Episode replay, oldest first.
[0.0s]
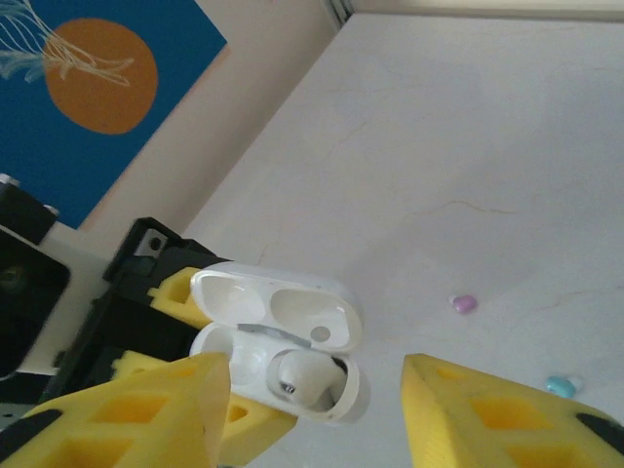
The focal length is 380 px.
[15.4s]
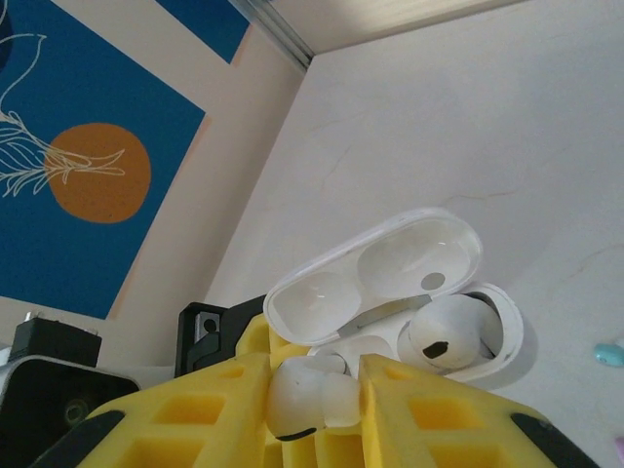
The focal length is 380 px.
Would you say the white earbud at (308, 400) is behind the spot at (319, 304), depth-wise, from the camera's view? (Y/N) N.
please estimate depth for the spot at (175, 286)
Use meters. 0.731 meters.
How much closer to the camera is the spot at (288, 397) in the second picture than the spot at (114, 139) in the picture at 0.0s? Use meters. 0.531 meters.
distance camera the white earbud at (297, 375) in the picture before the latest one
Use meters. 0.104 meters.
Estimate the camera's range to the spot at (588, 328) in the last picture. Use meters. 0.328 meters.
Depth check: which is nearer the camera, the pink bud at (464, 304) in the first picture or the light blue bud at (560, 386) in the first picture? The light blue bud.
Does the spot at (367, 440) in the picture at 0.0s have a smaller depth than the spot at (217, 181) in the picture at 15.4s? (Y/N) Y.
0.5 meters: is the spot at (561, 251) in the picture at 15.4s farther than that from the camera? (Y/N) N.
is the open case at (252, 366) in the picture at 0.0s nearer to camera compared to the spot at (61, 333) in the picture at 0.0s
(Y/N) Y.
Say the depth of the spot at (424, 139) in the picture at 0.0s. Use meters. 0.529 meters.
